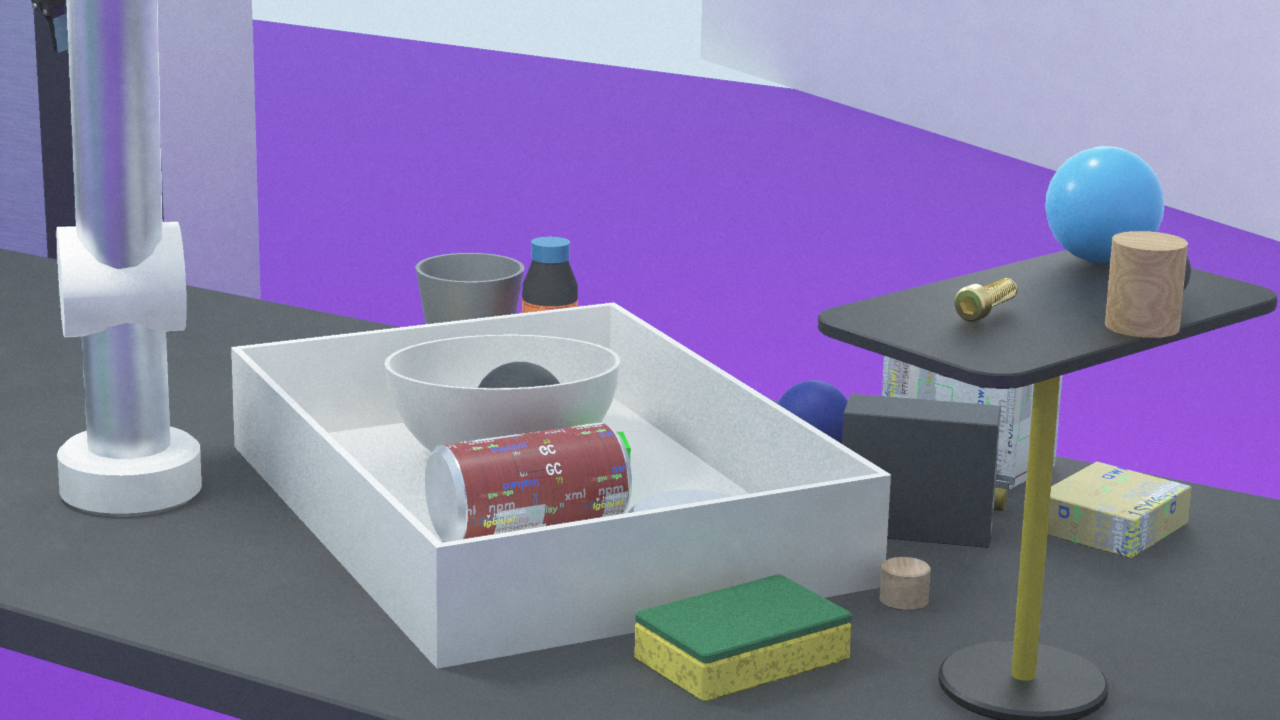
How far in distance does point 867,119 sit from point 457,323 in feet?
15.047

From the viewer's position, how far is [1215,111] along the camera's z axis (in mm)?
5224

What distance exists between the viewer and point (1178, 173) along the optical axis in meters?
5.351

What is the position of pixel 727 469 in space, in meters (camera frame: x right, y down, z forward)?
(0.061, 0.076, 1.646)

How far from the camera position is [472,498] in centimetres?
148.4

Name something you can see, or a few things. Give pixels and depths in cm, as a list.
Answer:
- cylinder (905,583): 143.9 cm
- bowl (498,406): 157.0 cm

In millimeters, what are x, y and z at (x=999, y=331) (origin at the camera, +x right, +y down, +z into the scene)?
(187, -15, 1225)

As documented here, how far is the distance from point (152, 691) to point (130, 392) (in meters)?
0.250

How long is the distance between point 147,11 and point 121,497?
1.069 ft

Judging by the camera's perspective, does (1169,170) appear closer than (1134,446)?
No

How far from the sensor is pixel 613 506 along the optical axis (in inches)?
60.36

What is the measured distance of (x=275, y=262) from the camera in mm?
4781

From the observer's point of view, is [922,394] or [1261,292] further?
[922,394]

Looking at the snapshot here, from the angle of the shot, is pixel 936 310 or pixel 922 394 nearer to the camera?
pixel 936 310

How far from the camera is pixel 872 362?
424.0 centimetres

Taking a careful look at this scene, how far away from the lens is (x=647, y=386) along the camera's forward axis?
1.749 metres

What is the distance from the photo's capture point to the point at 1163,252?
1206mm

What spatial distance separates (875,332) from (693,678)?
9.32 inches
